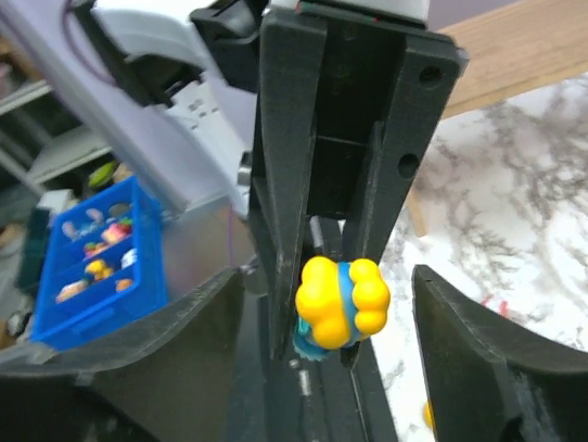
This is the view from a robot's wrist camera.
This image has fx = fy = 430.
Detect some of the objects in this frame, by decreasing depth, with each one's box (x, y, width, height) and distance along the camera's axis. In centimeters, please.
1. yellow toy: [85, 260, 29, 22], 80.6 cm
2. blue plastic bin: [30, 177, 137, 174], 70.1 cm

